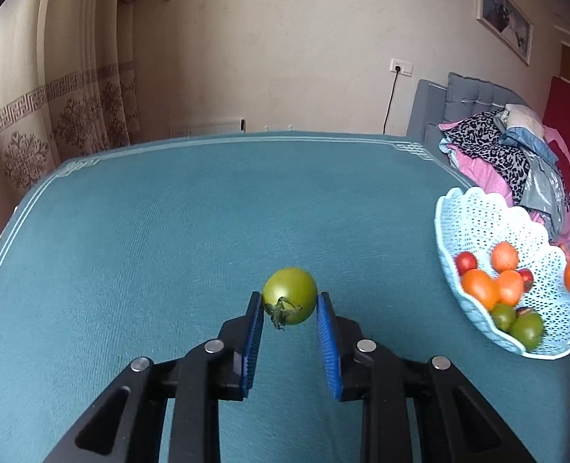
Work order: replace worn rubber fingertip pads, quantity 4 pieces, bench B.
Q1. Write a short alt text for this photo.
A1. Robot gripper above a blue-green tabletop

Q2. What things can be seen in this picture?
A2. A black gripper, small round tomato-like fruits, a pale basket, a blue-green table, a patterned curtain, a pile of fabric, a grey padded seat, a wall outlet with a cord and part of a framed picture are in view.

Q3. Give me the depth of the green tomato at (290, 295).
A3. 4.4 inches

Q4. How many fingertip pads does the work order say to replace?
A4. The work order says to replace 4 pieces.

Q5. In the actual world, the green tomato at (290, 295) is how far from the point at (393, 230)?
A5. 7.3 inches

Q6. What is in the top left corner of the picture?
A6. It is a light curtain with a dark plant-like pattern.

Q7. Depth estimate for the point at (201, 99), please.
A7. 44.7 inches

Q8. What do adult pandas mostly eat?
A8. Adult giant pandas mostly eat bamboo.

